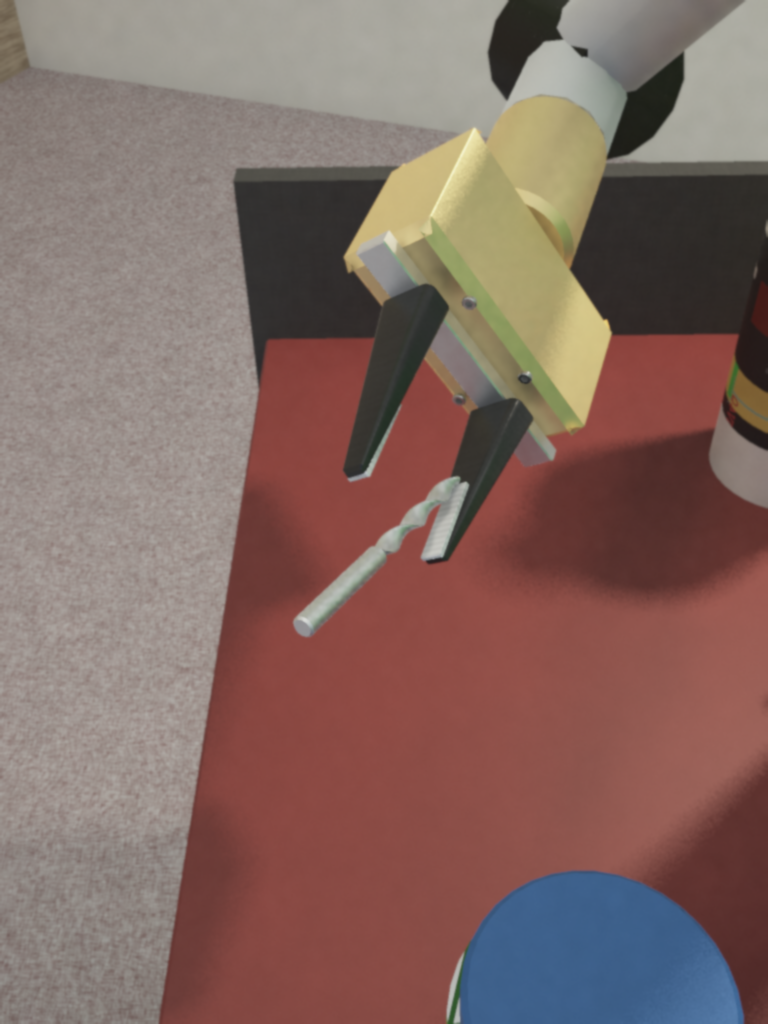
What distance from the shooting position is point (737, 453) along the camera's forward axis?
2.029 ft

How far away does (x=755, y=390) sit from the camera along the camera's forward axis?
58.7 centimetres

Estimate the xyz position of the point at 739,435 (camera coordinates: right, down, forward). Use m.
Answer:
(0.207, -0.045, 0.611)

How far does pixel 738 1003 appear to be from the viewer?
0.986 feet

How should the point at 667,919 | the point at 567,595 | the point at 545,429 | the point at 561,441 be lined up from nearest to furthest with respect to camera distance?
the point at 667,919
the point at 545,429
the point at 567,595
the point at 561,441

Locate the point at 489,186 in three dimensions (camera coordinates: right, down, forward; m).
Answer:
(0.035, -0.109, 0.350)

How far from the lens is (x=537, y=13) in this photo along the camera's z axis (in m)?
0.456

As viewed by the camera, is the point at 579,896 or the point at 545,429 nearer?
the point at 579,896

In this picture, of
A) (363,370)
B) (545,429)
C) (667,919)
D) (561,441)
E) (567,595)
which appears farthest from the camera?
(363,370)

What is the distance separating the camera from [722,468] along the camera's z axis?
63.6 cm

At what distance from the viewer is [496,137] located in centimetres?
40.3

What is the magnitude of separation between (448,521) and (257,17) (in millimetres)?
3363

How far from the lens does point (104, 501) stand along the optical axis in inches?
80.24

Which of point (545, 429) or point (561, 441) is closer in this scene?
point (545, 429)

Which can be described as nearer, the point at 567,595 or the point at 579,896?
the point at 579,896

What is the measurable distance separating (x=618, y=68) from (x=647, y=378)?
319 millimetres

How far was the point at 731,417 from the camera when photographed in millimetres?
615

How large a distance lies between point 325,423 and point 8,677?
123.1 cm

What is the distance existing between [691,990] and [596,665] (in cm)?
24.5

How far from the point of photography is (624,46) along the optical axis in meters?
0.414

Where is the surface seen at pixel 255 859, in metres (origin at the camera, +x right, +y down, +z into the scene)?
(-0.057, 0.154, 0.463)

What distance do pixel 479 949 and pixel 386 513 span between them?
1.117 ft

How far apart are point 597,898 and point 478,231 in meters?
0.214
